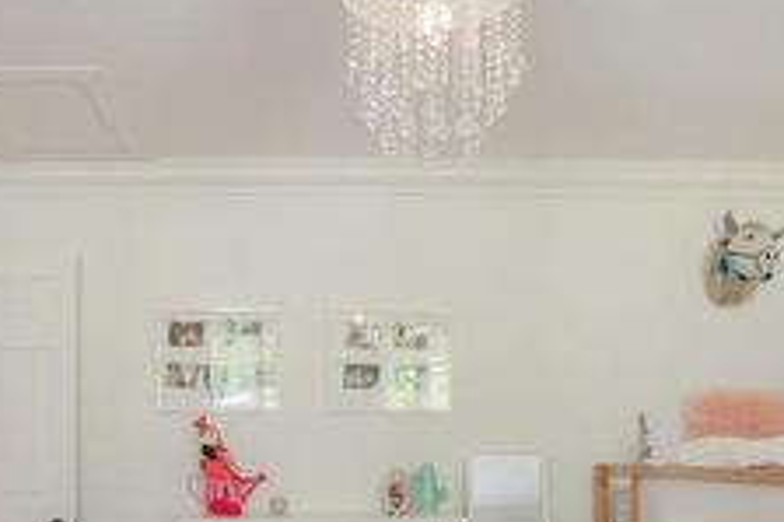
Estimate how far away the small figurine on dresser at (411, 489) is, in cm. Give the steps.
Opposite edges: (383, 489), (449, 490)
True size: about 27.6 cm
Size in pixels = sqrt((449 - 383)^2 + (490 - 489)^2) = 66 px
Focal length: about 860 px
Distance = focal length * true size / size in pixels = 860 * 27.6 / 66 = 359.6 cm
